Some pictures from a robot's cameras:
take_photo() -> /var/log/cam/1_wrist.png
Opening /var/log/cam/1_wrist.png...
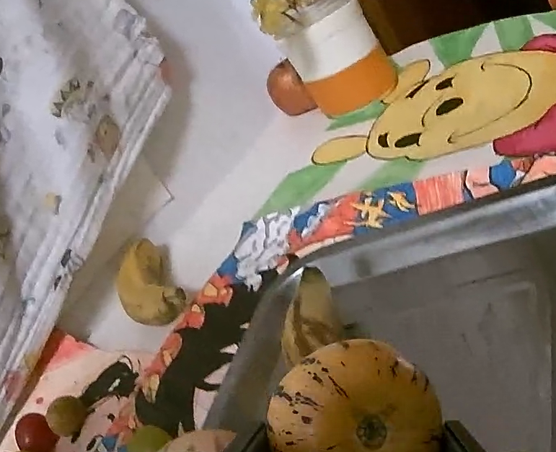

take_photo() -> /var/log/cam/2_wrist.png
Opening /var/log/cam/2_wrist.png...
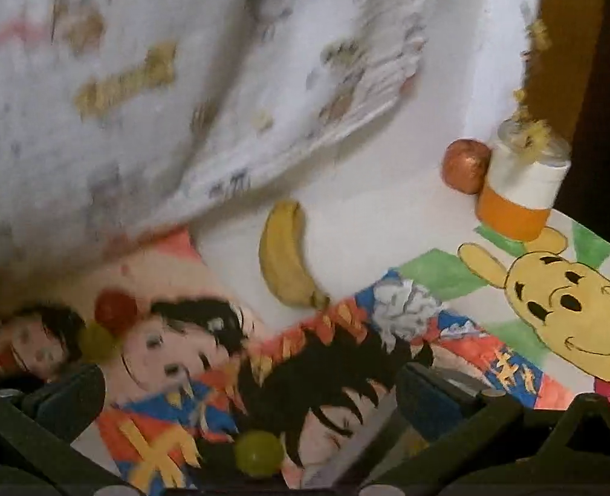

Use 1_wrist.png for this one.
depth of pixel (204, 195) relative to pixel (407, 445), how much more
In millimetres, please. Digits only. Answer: 411
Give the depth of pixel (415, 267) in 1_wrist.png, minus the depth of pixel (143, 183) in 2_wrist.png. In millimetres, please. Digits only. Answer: -42
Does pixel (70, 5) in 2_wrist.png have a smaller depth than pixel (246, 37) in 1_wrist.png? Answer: yes
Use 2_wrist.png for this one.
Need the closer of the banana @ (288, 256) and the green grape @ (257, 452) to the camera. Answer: green grape
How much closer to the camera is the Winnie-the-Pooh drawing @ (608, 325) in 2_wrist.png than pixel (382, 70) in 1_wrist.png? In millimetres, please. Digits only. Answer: 119
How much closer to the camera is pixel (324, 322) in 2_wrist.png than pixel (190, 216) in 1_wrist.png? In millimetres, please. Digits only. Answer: 181
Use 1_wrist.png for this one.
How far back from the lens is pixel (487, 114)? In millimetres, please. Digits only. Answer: 344
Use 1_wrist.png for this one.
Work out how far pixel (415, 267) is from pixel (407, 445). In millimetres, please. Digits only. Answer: 149
